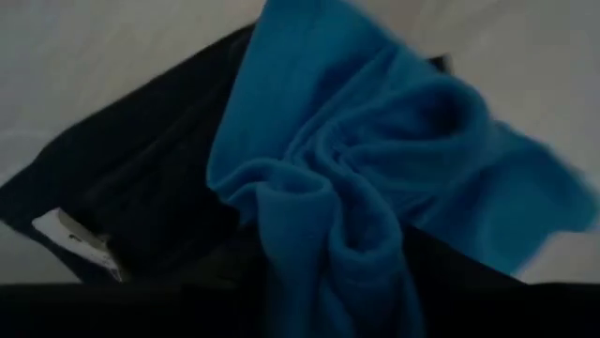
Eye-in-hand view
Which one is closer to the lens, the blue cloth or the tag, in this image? the blue cloth
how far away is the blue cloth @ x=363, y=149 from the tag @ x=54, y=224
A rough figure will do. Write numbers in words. six inches
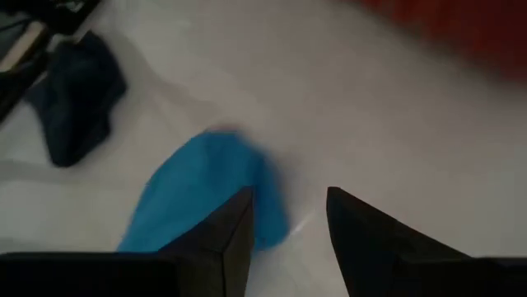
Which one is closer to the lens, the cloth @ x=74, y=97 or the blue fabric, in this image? the blue fabric
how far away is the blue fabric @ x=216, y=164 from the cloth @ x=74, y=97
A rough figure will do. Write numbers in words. twelve inches
